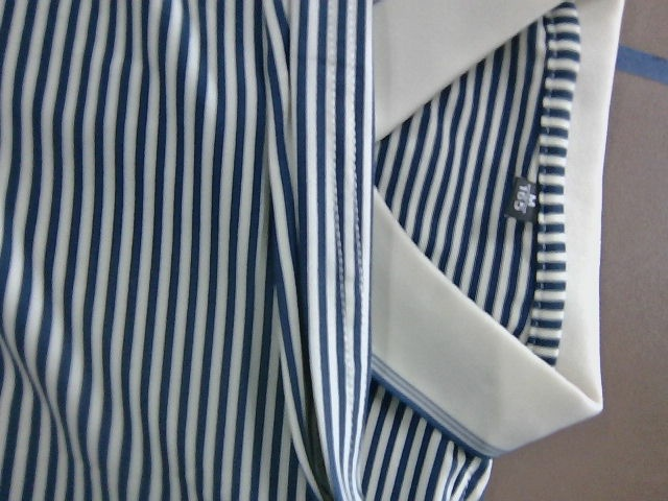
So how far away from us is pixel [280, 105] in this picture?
14.8 cm.
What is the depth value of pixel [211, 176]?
15.3 cm.
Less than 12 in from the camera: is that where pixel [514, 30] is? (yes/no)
Yes.
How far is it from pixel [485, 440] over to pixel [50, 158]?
17.1 cm.
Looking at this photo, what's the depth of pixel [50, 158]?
14.8 cm.
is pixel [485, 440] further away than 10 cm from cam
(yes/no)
Yes.
